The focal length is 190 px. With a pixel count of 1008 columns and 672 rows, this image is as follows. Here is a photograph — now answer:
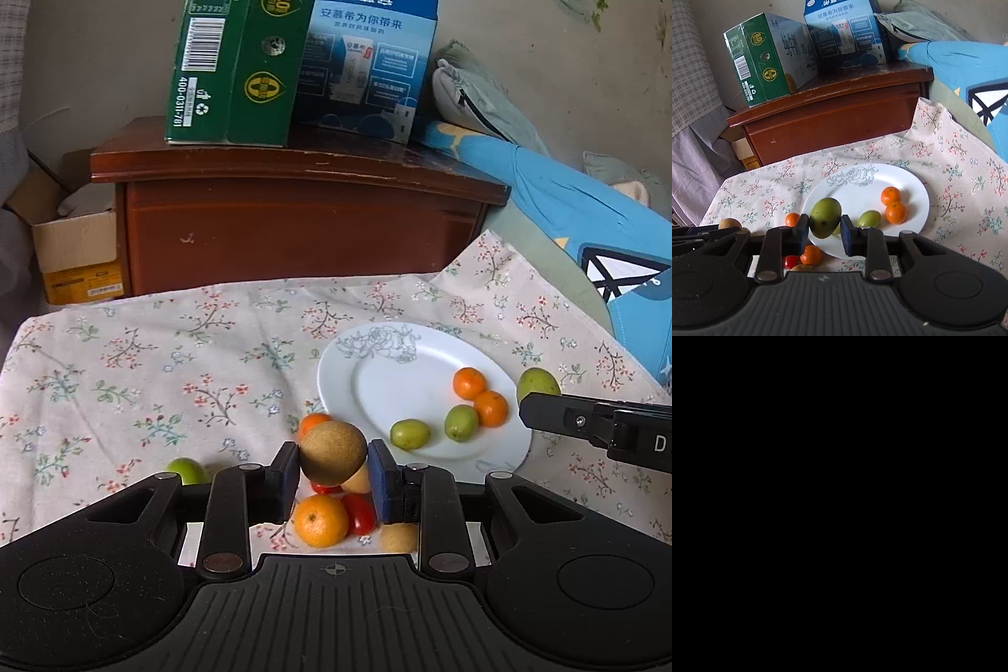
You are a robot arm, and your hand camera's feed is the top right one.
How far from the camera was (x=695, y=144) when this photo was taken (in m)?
0.508

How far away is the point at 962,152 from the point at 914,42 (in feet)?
1.128

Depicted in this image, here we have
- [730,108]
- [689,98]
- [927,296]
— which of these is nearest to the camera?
[927,296]

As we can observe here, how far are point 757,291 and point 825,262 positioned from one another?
0.220 metres

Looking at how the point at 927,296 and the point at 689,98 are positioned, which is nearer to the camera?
the point at 927,296

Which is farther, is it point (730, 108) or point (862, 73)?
point (730, 108)

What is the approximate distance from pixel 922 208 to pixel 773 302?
0.267 m

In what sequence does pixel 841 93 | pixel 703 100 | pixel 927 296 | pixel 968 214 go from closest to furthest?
pixel 927 296
pixel 968 214
pixel 841 93
pixel 703 100

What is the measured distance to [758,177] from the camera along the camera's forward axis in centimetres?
47.1

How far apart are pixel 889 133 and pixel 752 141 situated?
1.147 feet

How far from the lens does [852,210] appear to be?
1.026 ft

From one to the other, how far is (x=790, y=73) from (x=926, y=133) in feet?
1.099

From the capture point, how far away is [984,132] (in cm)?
22.4

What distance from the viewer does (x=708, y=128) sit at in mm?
553

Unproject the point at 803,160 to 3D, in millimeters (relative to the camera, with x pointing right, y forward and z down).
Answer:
(-88, 468, -18)

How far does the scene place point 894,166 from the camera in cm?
36.1

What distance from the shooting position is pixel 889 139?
447mm

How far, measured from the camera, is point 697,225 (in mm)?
583

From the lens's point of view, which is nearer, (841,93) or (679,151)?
(841,93)

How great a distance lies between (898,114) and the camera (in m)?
0.429

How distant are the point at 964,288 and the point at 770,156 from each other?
1.641 feet

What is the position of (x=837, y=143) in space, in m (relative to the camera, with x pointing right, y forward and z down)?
(-0.006, 0.472, -0.061)

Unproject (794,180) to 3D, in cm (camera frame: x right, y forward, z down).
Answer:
(-10.4, 42.7, 2.8)
